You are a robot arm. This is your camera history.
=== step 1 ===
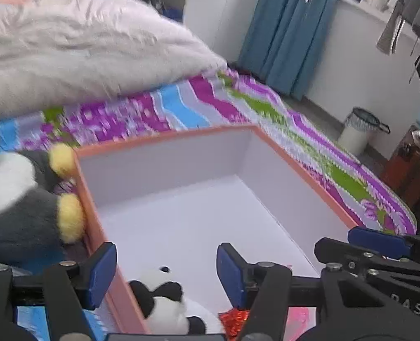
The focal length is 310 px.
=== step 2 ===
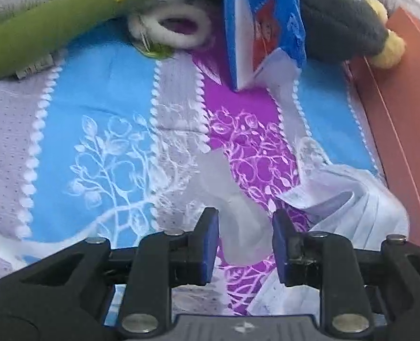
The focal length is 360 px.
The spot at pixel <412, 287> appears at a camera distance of 6.8 centimeters.
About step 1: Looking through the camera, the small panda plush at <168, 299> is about 28.4 centimeters away.
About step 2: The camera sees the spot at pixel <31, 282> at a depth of 7.8 centimeters.
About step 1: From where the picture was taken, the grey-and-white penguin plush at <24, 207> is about 29.5 centimeters away.
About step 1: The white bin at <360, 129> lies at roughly 193.4 centimeters from the camera.
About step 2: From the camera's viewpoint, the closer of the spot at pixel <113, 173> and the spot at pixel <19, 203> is the spot at pixel <19, 203>.
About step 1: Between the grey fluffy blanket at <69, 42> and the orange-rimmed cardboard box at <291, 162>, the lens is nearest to the orange-rimmed cardboard box.
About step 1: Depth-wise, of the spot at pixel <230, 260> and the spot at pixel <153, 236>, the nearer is the spot at pixel <230, 260>.
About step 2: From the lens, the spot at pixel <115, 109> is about 24.4 centimeters away.
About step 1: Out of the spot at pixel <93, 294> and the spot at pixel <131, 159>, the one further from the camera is the spot at pixel <131, 159>.
